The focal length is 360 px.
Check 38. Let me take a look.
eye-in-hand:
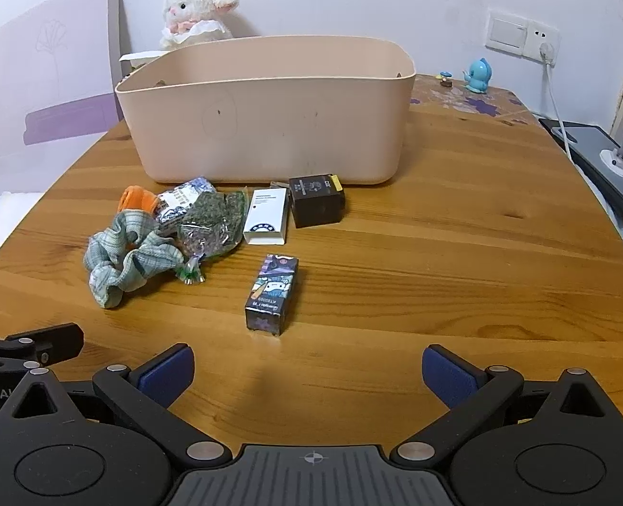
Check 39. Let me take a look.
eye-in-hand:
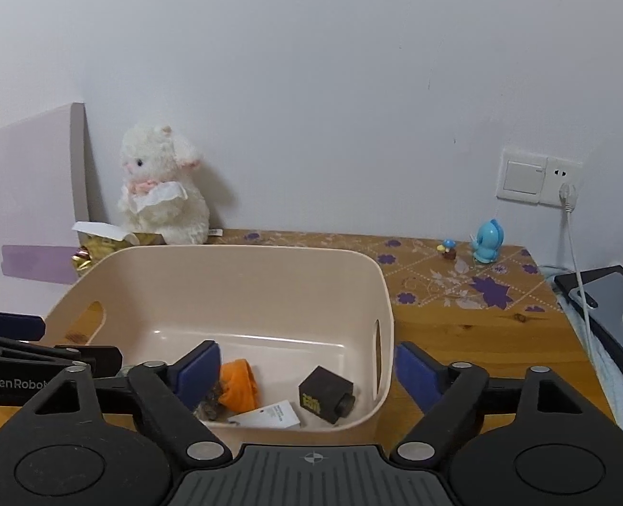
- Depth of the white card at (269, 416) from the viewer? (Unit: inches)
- around 11.5 inches
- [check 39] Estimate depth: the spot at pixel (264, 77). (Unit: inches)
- around 20.8 inches
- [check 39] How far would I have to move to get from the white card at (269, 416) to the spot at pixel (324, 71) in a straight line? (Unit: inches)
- around 19.2 inches
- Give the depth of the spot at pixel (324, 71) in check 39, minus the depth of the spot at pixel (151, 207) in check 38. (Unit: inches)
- 8.7 inches
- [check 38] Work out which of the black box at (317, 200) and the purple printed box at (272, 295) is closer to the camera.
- the purple printed box
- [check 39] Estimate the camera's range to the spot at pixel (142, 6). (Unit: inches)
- around 18.7 inches
